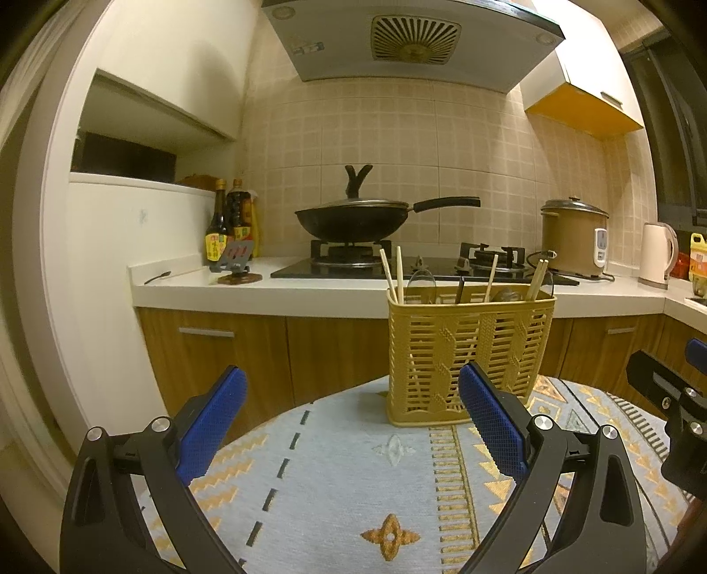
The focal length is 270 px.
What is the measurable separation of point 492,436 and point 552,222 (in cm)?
92.2

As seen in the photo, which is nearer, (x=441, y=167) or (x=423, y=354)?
(x=423, y=354)

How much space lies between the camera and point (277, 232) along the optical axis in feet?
3.35

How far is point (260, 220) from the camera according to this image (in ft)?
3.33

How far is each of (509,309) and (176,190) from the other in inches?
32.37

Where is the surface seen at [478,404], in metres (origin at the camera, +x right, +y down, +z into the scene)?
(0.047, 0.042, 0.089)

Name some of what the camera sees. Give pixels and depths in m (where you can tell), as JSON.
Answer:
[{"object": "yellow slotted utensil basket", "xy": [468, 358]}, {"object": "patterned blue cloth", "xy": [335, 476], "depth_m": 0.209}]

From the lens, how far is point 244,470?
207 mm

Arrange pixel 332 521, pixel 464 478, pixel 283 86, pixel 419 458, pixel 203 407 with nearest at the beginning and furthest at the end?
1. pixel 203 407
2. pixel 332 521
3. pixel 464 478
4. pixel 419 458
5. pixel 283 86

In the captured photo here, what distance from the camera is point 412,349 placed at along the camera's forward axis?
0.830ft

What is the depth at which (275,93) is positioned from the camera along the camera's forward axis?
2.916ft

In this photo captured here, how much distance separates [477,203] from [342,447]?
596 millimetres

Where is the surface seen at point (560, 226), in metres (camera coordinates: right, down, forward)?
(0.665, -0.213, 0.669)

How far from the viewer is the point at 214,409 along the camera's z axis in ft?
0.26

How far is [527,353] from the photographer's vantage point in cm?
25.0

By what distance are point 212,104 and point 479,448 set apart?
1140mm

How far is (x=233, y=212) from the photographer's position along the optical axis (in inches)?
32.37

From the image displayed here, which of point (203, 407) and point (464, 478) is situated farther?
point (464, 478)
